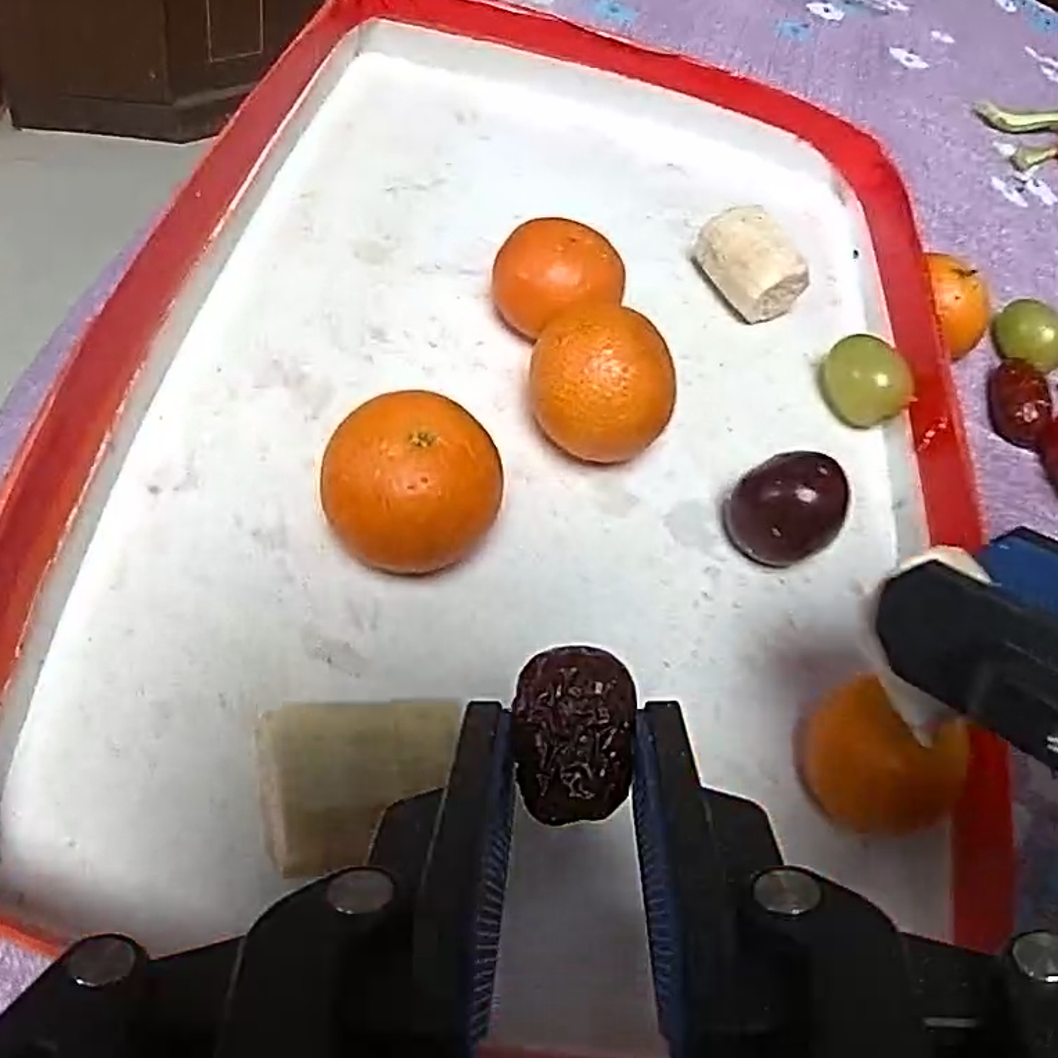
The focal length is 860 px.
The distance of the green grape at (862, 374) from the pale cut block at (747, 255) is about two inches.
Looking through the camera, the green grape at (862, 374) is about nine inches away.
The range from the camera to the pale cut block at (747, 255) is nine inches.
